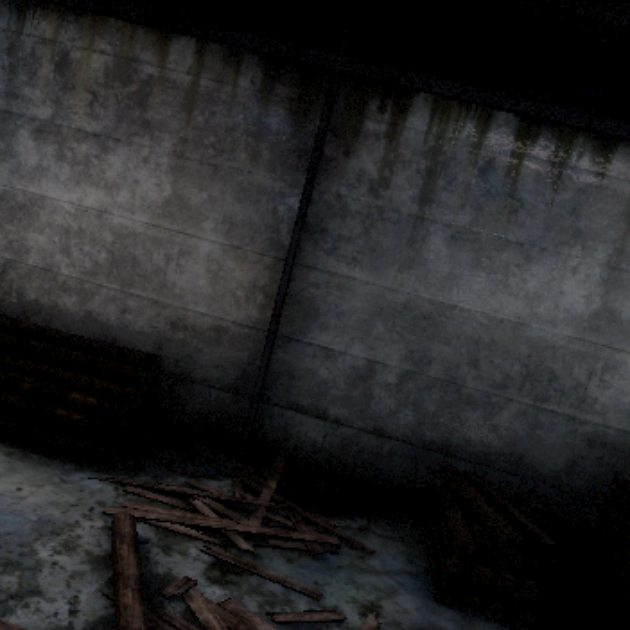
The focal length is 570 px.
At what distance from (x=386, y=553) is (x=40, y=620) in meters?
4.82

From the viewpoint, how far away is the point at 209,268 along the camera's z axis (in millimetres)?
11024

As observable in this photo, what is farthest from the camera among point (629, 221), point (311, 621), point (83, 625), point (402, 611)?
point (629, 221)

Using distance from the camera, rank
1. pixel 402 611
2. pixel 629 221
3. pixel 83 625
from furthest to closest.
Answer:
1. pixel 629 221
2. pixel 402 611
3. pixel 83 625

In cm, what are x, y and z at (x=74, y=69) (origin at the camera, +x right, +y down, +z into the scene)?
(-440, -446, 1141)

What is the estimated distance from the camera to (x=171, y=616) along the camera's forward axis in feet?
17.9

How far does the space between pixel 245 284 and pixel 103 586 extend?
6.18m

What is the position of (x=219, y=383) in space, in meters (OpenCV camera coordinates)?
(-1.80, 1.33, 11.01)

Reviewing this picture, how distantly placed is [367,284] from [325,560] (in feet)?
16.4

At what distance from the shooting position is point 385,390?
413 inches

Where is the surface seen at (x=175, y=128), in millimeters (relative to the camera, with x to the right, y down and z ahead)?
(-2532, -3357, 11102)

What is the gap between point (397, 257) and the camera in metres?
10.5

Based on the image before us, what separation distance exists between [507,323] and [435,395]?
5.93ft

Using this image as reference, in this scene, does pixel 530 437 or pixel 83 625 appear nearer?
pixel 83 625

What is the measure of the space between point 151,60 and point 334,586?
959cm

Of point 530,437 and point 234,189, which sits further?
point 234,189

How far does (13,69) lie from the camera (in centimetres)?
1159

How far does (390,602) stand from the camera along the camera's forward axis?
681cm

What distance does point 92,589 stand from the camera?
5.70 meters

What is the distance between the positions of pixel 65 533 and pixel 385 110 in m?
8.35

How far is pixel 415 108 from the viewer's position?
34.1ft

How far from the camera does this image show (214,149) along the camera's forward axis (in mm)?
10989
